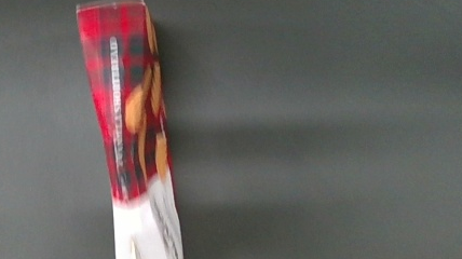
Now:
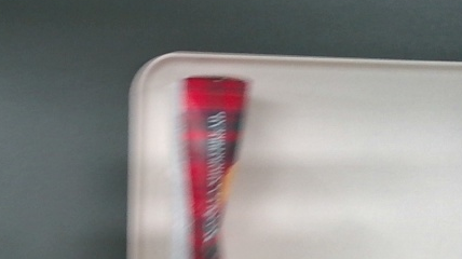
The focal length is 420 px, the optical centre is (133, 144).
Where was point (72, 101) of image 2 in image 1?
[454, 86]
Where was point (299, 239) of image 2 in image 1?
out of view
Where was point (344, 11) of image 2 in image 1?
out of view
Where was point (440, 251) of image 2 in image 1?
out of view
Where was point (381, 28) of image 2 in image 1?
out of view
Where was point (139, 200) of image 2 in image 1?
out of view
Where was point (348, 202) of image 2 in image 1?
out of view
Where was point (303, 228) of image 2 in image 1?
out of view
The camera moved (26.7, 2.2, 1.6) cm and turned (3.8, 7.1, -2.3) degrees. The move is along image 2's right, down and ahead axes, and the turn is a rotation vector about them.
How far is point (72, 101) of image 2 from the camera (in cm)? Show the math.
In image 1: (454, 86)
Lens distortion: small
Without the rotation = (454, 86) rotated by (-3.8, -7.1, 2.3) degrees = (378, 128)
Disparity in x = 378 - 72 = 306 px
Pixels from centre = 378 - 133 = 245 px
Depth = (focal length * move right - pixels from centre * move ahead) / disparity = (420 * 26.7 - 245 * 1.6) / 306 = (11214 - 392) / 306 = 10822 / 306 = 35.4 cm
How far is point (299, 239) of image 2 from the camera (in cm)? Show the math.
In image 1: out of view, so can't triangulate
Estimated depth: about 36.5 cm
